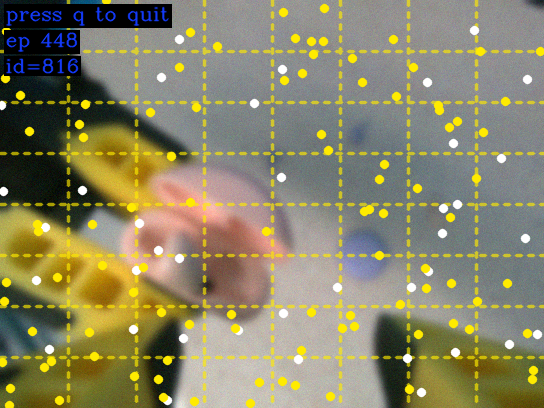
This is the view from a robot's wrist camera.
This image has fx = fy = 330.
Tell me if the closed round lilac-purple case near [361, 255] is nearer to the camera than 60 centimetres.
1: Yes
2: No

1

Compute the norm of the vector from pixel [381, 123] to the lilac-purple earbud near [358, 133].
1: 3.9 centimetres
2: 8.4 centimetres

1

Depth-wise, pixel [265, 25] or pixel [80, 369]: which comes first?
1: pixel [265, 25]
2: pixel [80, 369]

2

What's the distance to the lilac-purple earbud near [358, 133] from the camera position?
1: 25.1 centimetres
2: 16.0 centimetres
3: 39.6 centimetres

3

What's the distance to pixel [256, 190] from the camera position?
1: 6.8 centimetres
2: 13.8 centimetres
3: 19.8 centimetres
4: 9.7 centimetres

4

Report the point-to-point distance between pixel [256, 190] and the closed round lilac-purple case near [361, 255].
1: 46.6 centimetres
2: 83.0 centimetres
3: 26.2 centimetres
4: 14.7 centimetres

3

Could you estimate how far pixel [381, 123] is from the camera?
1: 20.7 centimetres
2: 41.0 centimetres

2

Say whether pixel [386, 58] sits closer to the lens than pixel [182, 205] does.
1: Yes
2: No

2

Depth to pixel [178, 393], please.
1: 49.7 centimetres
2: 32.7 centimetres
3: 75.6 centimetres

2

